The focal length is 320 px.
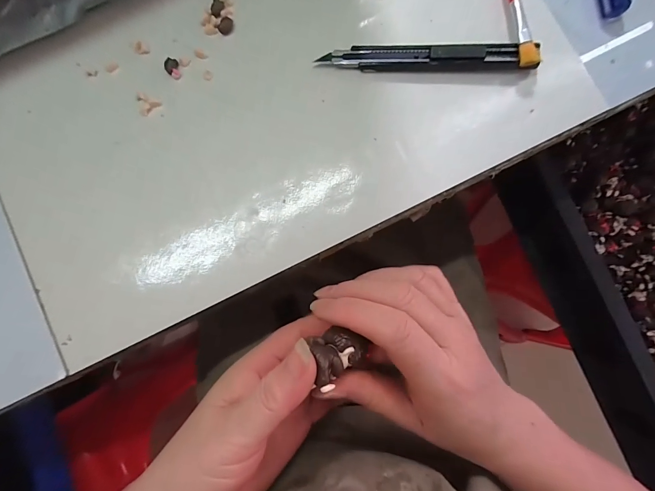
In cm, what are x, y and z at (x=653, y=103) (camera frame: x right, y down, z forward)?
(47.7, -20.7, 47.2)

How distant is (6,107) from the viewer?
0.23 metres

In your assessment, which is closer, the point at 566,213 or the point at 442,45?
the point at 442,45

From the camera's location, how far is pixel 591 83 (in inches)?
8.46

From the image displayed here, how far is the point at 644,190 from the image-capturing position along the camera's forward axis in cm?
47.8

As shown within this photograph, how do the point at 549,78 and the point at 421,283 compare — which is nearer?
the point at 421,283

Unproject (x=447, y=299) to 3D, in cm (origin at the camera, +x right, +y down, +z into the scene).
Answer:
(7.0, 3.2, 18.9)

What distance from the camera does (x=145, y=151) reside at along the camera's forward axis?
0.23 meters

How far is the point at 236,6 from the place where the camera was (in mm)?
230

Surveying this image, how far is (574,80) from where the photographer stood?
0.22m

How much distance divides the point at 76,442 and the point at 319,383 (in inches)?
22.46

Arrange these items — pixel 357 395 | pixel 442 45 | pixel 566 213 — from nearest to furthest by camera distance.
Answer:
pixel 357 395, pixel 442 45, pixel 566 213

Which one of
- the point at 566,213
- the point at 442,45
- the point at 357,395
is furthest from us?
the point at 566,213

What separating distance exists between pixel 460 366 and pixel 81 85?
0.30 meters

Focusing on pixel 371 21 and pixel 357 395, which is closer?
pixel 357 395

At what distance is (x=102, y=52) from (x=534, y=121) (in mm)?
307

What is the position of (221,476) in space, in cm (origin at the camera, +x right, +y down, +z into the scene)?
(-5.0, 10.9, 15.3)

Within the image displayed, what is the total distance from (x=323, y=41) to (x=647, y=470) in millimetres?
641

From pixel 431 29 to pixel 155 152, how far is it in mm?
210

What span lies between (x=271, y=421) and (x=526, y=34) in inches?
10.70

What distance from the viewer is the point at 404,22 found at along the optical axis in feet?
0.75

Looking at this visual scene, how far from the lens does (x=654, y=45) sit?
0.22 meters

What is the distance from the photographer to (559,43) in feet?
0.71
